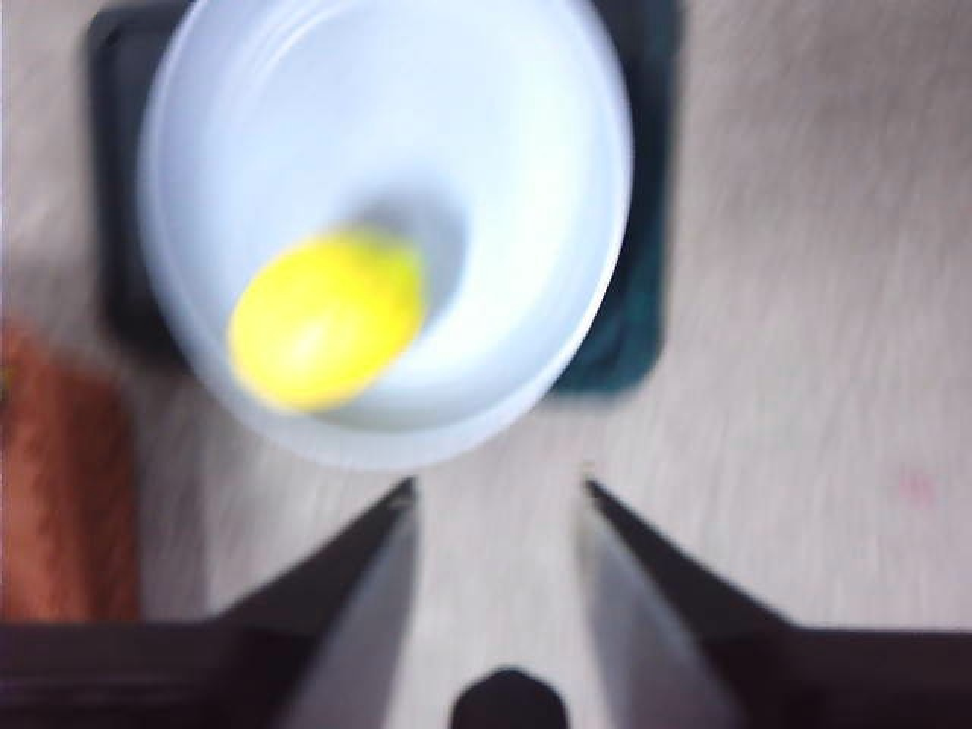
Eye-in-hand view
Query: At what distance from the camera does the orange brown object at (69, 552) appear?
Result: Around 28.1cm.
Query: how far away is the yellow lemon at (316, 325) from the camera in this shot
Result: Around 22.4cm.
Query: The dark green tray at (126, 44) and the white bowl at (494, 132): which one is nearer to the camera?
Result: The white bowl.
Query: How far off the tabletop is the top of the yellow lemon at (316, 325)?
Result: Around 6.1cm.
